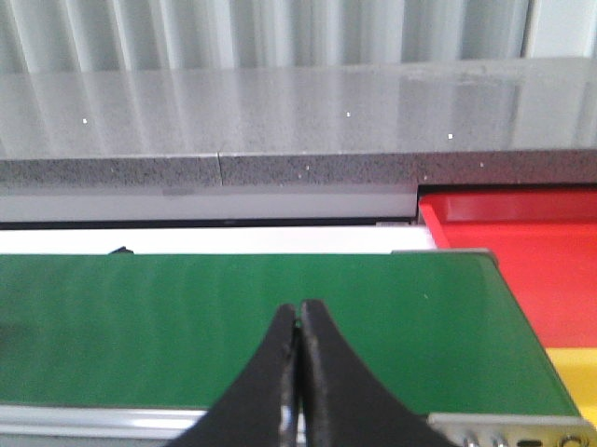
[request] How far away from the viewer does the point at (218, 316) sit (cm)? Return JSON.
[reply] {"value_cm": 30}
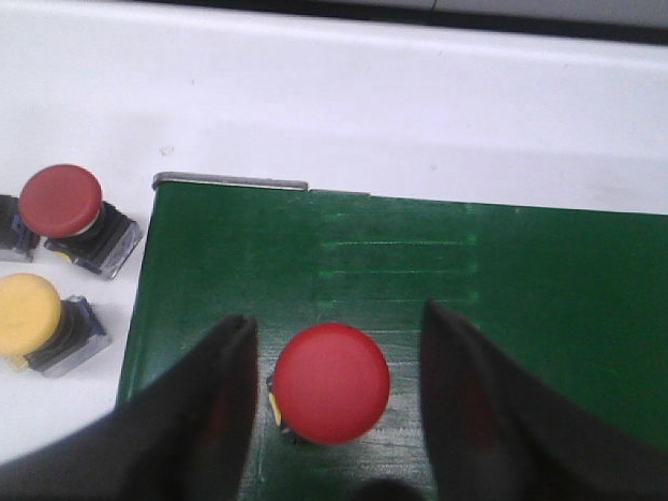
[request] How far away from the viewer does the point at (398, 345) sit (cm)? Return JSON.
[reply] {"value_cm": 25}
